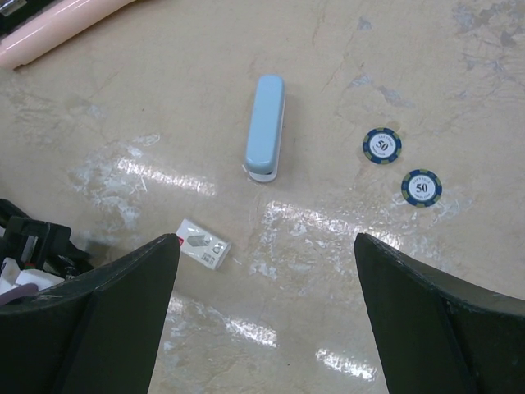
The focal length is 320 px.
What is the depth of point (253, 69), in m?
0.368
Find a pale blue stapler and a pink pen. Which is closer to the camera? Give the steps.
Pale blue stapler: at (263, 147), depth: about 30.2 cm
Pink pen: at (70, 16), depth: about 36.6 cm
Depths: 30.2 < 36.6
Closer: pale blue stapler
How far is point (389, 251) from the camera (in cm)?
11.4
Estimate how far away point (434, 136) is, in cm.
33.8
